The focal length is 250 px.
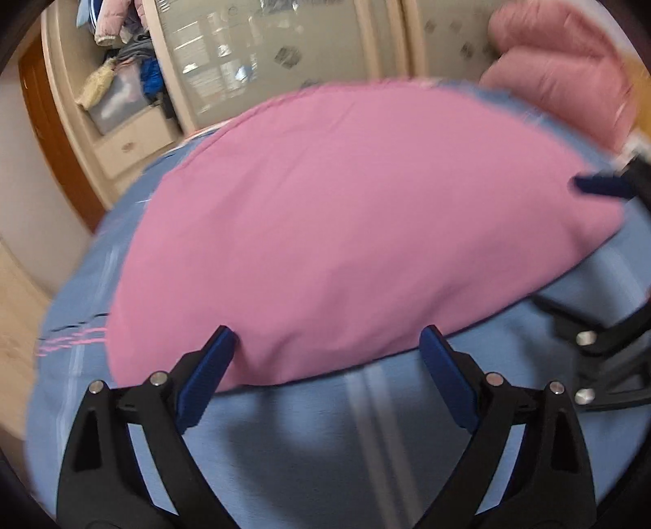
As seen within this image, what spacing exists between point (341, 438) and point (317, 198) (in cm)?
13.1

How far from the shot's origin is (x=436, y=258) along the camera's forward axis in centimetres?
11.7

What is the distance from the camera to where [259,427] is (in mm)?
103

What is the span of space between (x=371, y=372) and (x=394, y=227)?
76mm

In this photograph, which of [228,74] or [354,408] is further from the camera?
[228,74]

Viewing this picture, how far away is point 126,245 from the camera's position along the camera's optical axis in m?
0.284

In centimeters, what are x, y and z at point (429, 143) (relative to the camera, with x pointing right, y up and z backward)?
(7.9, 8.8, -16.5)

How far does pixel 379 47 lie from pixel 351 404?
45.97 inches

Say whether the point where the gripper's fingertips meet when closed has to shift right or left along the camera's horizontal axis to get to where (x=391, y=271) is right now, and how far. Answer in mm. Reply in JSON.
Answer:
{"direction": "right", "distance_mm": 32}

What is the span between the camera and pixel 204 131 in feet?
2.525

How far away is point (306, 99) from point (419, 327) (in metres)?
0.307

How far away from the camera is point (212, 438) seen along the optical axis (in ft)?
0.338

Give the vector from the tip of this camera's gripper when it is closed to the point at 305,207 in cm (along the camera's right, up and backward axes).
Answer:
(-1.1, 6.5, -1.5)

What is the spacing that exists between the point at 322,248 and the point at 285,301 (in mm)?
32

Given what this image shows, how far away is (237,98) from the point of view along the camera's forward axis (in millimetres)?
791

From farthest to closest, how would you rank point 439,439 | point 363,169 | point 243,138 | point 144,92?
point 144,92 > point 243,138 > point 363,169 > point 439,439

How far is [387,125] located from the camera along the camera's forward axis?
19.2 cm

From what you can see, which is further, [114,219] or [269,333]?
[114,219]

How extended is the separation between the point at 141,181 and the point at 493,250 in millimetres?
775

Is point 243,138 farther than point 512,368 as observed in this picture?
Yes

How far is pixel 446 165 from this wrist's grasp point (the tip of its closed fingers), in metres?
0.129

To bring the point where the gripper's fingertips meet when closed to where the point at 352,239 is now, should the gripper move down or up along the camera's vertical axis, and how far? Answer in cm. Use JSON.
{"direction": "up", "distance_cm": 4.5}

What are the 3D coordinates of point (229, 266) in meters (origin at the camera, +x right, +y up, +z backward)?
(-0.054, -0.004, -0.134)

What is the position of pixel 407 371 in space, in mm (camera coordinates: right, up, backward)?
(41, -56, -112)

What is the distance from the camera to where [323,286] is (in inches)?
4.63

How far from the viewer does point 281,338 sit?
0.367 ft

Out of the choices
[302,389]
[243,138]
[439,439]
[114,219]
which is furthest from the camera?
[114,219]
